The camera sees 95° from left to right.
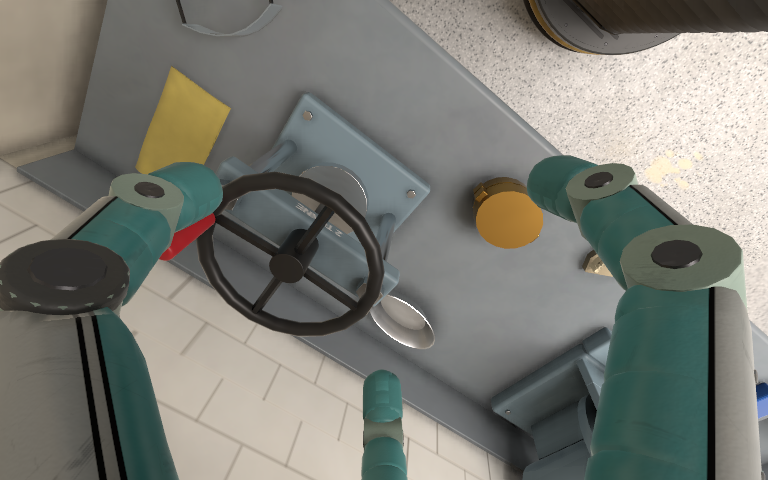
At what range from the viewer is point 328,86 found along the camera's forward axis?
565mm

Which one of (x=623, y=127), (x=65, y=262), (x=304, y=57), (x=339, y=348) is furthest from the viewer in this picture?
(x=623, y=127)

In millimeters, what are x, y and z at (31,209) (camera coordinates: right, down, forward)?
(-568, -49, 568)

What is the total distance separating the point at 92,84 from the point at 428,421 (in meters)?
0.916

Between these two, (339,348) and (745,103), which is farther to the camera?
(745,103)

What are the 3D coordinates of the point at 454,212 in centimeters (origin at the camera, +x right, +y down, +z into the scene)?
(12.9, -5.0, 64.5)

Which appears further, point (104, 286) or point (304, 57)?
point (304, 57)

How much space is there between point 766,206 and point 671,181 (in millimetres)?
391

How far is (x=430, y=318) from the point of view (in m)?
0.778

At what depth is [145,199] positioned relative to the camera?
3.46 inches

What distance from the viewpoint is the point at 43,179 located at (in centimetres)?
60.1

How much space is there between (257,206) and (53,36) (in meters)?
0.473

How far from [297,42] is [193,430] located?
1.930 feet

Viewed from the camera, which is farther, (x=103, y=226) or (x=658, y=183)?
(x=658, y=183)

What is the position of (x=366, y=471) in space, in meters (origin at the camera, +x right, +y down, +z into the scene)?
(-0.007, 0.088, 0.134)

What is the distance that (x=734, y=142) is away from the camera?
1.304 meters

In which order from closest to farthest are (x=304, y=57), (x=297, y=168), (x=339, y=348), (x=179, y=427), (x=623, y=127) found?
1. (x=179, y=427)
2. (x=304, y=57)
3. (x=297, y=168)
4. (x=339, y=348)
5. (x=623, y=127)

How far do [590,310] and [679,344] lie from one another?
2.522ft

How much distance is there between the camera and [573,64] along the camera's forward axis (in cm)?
124.8

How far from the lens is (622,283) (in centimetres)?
7.7

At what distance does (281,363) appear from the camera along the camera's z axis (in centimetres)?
65.2

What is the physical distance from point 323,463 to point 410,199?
460 millimetres

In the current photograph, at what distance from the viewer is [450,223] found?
0.657 metres
